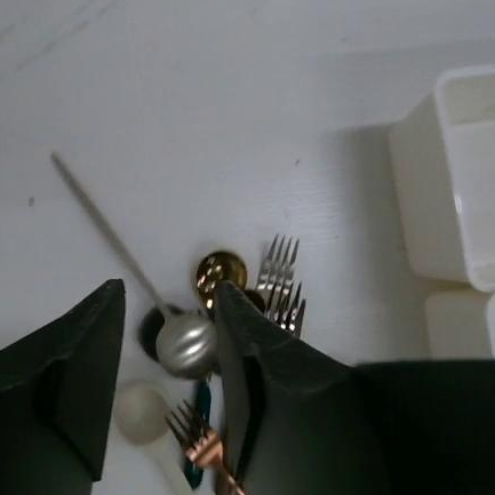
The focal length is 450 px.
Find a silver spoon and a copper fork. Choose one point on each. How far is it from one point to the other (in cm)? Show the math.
Silver spoon: at (186, 337), depth: about 33.0 cm
Copper fork: at (199, 440), depth: about 33.0 cm
Gap in the image plane: about 7.7 cm
Depth gap = 33.0 - 33.0 = 0.0 cm
Distance = sqrt(gap in the image plane^2 + depth gap^2) = sqrt(7.7^2 + 0.0^2) = 7.7 cm
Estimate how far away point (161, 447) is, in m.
0.345
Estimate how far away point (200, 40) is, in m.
0.376
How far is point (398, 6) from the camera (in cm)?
38.3
